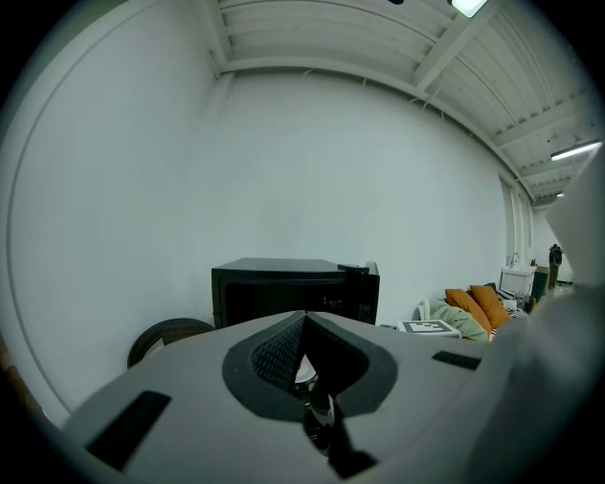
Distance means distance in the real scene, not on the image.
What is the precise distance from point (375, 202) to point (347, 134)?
0.554 metres

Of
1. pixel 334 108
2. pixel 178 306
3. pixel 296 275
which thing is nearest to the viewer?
pixel 296 275

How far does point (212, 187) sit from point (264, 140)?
46.8 cm

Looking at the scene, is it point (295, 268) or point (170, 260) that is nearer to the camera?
point (295, 268)

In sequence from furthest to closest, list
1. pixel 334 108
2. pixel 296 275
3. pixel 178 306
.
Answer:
pixel 334 108 → pixel 178 306 → pixel 296 275

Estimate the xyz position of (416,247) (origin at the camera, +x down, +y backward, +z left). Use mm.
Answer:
(41, -927, -867)

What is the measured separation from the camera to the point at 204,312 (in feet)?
2.575

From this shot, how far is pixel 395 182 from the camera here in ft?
3.020

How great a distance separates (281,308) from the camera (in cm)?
62.1

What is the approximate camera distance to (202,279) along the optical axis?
0.793 m

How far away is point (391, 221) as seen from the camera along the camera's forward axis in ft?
2.989

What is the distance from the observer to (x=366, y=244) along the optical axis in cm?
89.4

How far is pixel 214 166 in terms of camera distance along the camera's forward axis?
81.5cm

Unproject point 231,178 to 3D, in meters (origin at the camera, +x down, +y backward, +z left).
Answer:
(-0.407, -0.825, 0.456)

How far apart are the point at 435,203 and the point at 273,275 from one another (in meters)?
1.409

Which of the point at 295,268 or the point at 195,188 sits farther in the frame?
the point at 195,188

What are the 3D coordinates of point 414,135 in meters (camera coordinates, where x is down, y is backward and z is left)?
(-0.993, -0.952, -1.033)

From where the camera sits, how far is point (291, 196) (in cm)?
85.8

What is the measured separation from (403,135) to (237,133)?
53.68 inches

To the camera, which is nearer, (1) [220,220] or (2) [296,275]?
(2) [296,275]

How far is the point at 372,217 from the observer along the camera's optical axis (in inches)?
35.44

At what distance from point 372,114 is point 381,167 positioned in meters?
0.558

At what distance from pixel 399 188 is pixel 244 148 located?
1142 millimetres
